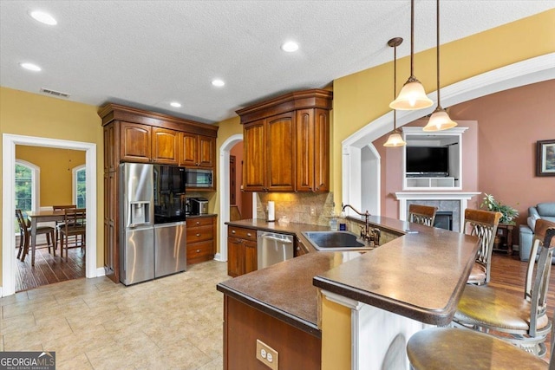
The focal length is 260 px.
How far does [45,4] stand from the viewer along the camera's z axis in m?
1.85

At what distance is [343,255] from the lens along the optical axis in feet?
6.25

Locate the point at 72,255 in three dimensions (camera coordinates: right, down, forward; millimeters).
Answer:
(-4478, 1534, 5582)

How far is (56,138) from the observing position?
3840mm

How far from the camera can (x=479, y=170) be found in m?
6.25

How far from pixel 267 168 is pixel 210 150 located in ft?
6.26

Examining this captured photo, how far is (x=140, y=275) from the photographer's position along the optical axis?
3900 mm

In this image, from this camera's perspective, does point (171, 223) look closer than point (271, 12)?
No

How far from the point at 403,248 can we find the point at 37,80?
4403 millimetres

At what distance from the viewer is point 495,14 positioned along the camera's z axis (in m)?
1.99

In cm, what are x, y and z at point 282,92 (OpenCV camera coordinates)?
(7, -133, 367)

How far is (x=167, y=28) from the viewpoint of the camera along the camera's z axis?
2.13 meters

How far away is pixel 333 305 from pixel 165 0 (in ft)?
7.20

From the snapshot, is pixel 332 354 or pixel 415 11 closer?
pixel 332 354

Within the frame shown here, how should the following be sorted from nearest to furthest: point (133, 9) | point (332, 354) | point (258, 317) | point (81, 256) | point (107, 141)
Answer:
point (332, 354), point (258, 317), point (133, 9), point (107, 141), point (81, 256)

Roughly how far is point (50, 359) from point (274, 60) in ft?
11.2

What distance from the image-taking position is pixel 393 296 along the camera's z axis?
2.29 ft

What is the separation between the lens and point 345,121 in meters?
3.18

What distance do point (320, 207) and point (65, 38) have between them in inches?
128

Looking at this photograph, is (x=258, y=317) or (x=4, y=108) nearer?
(x=258, y=317)

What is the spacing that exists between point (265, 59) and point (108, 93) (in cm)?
245

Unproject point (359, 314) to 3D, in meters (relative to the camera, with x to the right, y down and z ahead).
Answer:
(0.25, 0.39, 0.78)

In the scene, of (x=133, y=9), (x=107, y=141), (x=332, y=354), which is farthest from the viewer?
(x=107, y=141)
